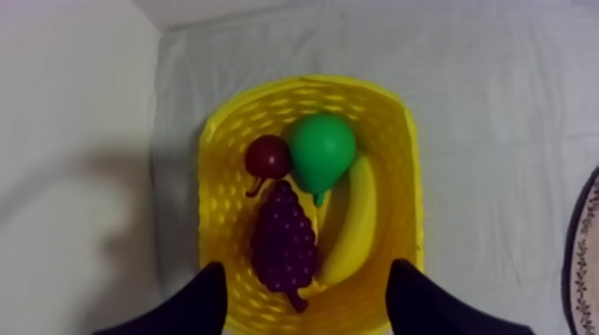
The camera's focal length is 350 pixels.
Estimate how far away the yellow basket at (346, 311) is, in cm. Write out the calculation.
Physical span ≈ 19.1 cm
Edge pixels: (200, 204), (421, 204)
Span in pixels = 421 − 200 = 221 px
Depth = focal length × physical span / span in pixels = 350 × 19.1 / 221 = 30.2 cm
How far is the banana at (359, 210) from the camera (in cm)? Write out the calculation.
Physical span ≈ 11.6 cm
Edge pixels: (337, 282), (372, 170)
Span in pixels = √((372 − 337)² + (282 − 170)²) = 117 px
Depth = focal length × physical span / span in pixels = 350 × 11.6 / 117 = 34.7 cm
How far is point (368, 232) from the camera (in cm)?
32.5
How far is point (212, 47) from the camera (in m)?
0.445
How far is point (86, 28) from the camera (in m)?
0.301
